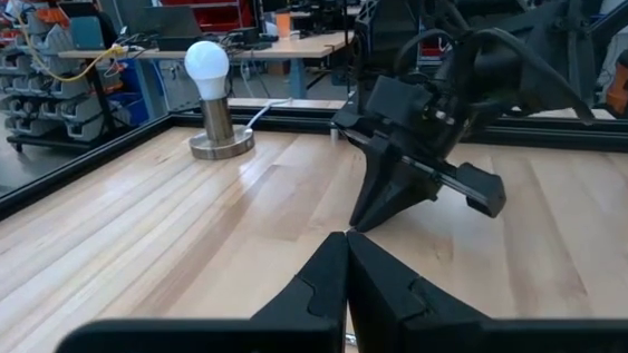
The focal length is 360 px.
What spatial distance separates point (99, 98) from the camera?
8.820 feet

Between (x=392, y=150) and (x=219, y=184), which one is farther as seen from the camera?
(x=219, y=184)

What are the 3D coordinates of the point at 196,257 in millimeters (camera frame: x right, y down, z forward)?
(-105, 73, 323)

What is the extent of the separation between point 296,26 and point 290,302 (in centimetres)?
232.7

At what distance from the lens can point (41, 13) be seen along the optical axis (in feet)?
7.504

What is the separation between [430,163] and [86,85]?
9.597 ft

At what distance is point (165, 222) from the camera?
1.237 ft

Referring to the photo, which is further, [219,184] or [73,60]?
[73,60]

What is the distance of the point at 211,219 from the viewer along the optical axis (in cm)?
37.6

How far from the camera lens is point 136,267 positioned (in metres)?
0.316

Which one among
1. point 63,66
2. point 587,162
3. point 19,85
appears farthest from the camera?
point 19,85

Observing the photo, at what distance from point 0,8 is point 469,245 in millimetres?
3319

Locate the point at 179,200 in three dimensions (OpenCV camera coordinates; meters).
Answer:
(-0.156, 0.029, 0.416)

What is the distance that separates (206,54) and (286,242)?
29.1 centimetres

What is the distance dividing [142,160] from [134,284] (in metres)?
0.275

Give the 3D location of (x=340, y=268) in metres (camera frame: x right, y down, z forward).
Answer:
(0.006, 0.020, 0.078)

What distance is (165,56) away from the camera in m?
1.995

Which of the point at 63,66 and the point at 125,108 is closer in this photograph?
the point at 63,66

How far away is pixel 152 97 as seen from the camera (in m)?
2.689

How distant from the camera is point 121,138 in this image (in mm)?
568

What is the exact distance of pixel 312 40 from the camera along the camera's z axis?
6.616 ft

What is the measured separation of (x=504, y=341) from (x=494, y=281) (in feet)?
0.906

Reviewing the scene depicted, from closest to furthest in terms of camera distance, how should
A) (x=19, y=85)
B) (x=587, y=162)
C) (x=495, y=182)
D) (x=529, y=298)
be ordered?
(x=529, y=298) → (x=495, y=182) → (x=587, y=162) → (x=19, y=85)
